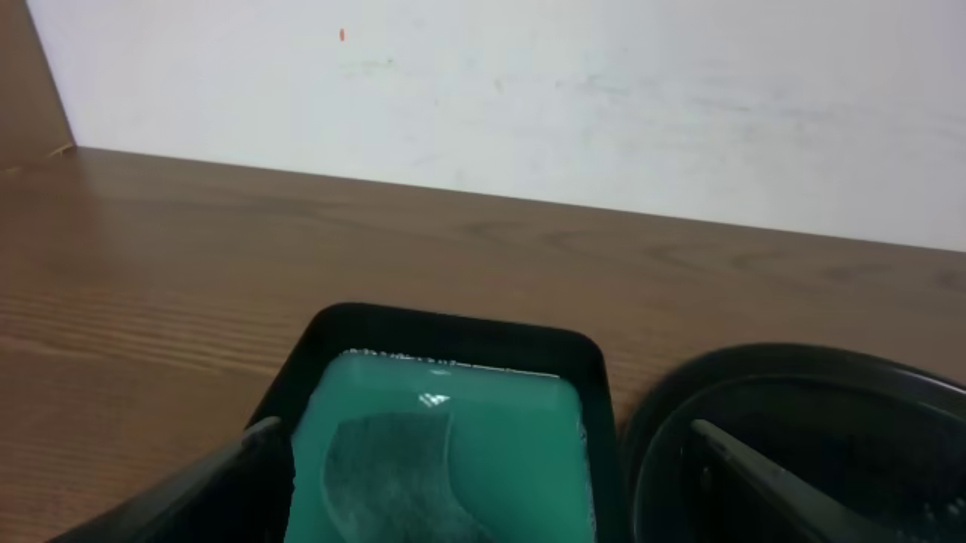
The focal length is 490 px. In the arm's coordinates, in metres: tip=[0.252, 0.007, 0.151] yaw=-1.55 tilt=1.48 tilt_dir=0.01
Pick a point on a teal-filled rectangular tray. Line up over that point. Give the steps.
Teal-filled rectangular tray: pixel (488, 430)
Where the gripper would land: below the image
Gap right in the image: about 0.019 m
Gap up in the image: about 0.139 m
Image right, in the arm's axes = (cos(yaw), sin(yaw)) = (cos(-1.55), sin(-1.55)) = (0.021, -1.000)
Image up, in the arm's axes = (-sin(yaw), cos(yaw)) = (1.000, 0.021)
Move = gap right * image right + gap up * image up = 0.019 * (0.021, -1.000) + 0.139 * (1.000, 0.021) = (0.139, -0.016) m
New position = tip + move = (0.252, 0.007) + (0.139, -0.016) = (0.391, -0.009) m
Length of the move = sqrt(0.139^2 + (-0.016)^2) = 0.140 m
Lined up already (within 0.02 m)? 0.140 >= 0.02, so no
